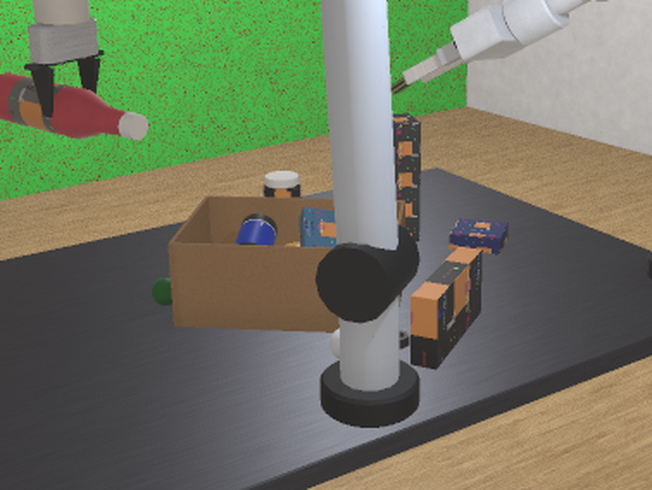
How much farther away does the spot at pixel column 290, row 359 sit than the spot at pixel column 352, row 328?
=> 0.17 m.
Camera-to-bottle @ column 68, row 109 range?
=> 1.18 m.
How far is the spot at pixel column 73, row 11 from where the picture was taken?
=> 1.15 m.
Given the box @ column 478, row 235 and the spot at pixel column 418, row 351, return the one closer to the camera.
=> The spot at pixel column 418, row 351.
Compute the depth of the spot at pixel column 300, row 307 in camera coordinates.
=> 1.35 m.
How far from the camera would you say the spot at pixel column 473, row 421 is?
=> 1.19 m.
